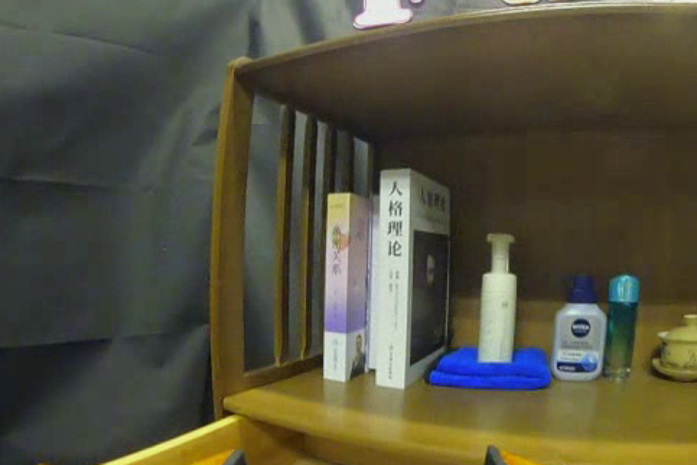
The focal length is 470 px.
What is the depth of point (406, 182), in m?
0.498
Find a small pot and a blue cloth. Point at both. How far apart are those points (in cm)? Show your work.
Small pot: at (689, 344), depth: about 45.6 cm
Blue cloth: at (521, 373), depth: about 49.1 cm
Offset across the image: about 20.4 cm
Depth offset = 49.1 - 45.6 = 3.5 cm
Distance = sqrt(offset across the image^2 + depth offset^2) = sqrt(20.4^2 + 3.5^2) = 20.7 cm
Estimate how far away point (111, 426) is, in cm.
83.6
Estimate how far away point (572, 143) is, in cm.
61.5
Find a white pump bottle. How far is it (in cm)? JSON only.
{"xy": [497, 283], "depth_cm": 55.7}
